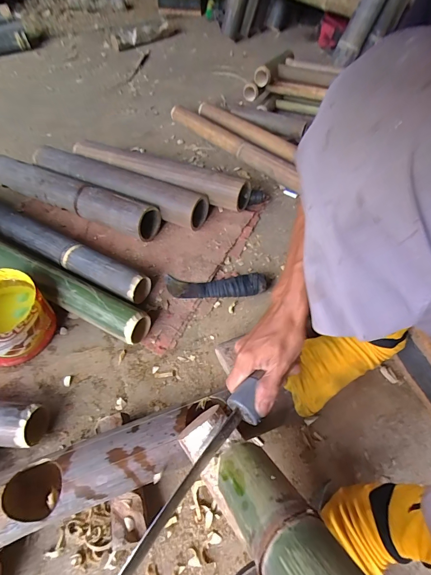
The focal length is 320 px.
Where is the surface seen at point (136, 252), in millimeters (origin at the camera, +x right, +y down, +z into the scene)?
(-178, -78, 710)

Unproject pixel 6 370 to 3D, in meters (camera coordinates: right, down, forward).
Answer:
(-0.376, 0.150, 0.568)

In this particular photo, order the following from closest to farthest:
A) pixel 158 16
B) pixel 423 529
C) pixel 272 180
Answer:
1. pixel 423 529
2. pixel 272 180
3. pixel 158 16

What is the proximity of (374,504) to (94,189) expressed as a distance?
74.1 cm

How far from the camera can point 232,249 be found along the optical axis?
27.98 inches

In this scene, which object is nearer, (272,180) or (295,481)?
(295,481)

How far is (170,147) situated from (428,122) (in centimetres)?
92.4

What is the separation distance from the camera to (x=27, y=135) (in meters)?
1.09

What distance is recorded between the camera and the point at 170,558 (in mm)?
415

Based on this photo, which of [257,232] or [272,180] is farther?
[272,180]

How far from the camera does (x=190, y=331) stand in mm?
607

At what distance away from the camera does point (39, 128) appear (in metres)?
1.12

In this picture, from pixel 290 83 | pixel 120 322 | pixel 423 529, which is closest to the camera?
pixel 423 529

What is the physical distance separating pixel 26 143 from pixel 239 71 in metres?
0.81

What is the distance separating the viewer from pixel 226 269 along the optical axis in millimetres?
685

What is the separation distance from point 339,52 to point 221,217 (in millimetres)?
703

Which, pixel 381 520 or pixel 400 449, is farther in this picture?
pixel 400 449

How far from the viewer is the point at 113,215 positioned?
688 millimetres

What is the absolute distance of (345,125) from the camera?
16.5 centimetres

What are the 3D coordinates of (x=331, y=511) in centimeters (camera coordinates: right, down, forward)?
(12.9, 25.0, 35.2)

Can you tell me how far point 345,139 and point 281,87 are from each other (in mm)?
927

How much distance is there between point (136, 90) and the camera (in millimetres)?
1200

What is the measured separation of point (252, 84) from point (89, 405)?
925 millimetres
